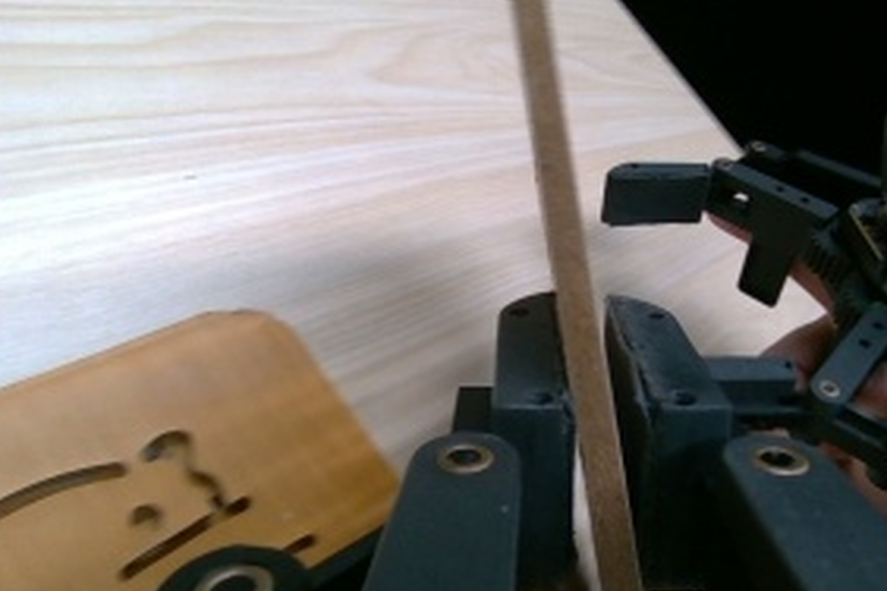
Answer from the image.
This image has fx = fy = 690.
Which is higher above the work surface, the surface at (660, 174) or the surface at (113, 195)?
the surface at (660, 174)
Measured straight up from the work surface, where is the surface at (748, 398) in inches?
2.6 in
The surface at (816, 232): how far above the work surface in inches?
3.2 in
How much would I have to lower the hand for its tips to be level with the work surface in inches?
3.4 in
